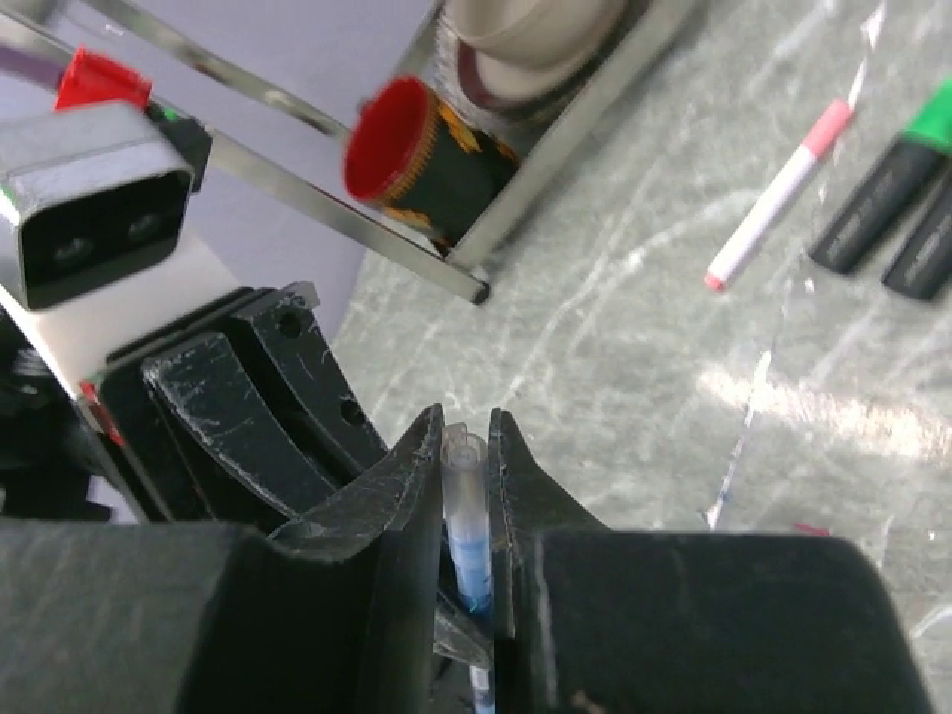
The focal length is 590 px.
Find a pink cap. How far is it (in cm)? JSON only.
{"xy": [838, 115], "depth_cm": 32.8}
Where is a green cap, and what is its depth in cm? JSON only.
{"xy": [930, 127], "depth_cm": 28.4}
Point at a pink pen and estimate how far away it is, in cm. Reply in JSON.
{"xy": [741, 244], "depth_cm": 34.9}
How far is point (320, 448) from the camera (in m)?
0.176
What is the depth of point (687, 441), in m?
0.343
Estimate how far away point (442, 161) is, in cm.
43.3
